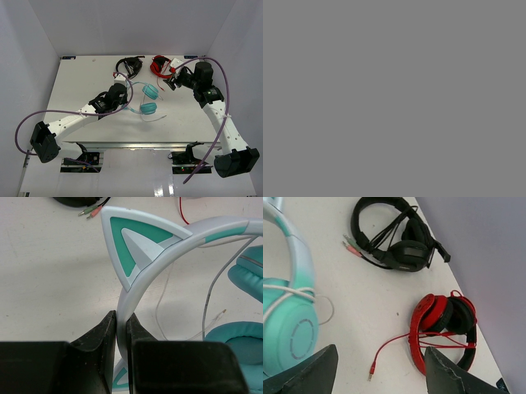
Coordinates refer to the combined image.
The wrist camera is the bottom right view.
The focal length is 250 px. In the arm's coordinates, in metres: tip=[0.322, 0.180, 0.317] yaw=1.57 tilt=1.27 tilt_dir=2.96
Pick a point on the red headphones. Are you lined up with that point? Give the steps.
Red headphones: at (441, 328)
Where the gripper would land if lowered vertically: (293, 387)
Gap right in the image: about 0.246 m
Gap up in the image: about 0.118 m
Image right, in the arm's axes = (cos(yaw), sin(yaw)) = (cos(1.57), sin(1.57)) = (0.001, 1.000)
Image up, in the arm's axes = (-sin(yaw), cos(yaw)) = (-1.000, 0.001)
Move = gap right * image right + gap up * image up = 0.246 * (0.001, 1.000) + 0.118 * (-1.000, 0.001) = (-0.118, 0.246) m
New position = tip + move = (0.322, 0.180) + (-0.118, 0.246) = (0.204, 0.426) m
Distance to move = sqrt((-0.118)^2 + 0.246^2) = 0.273 m
Lined up (within 0.02 m)? 0.273 >= 0.02, so no
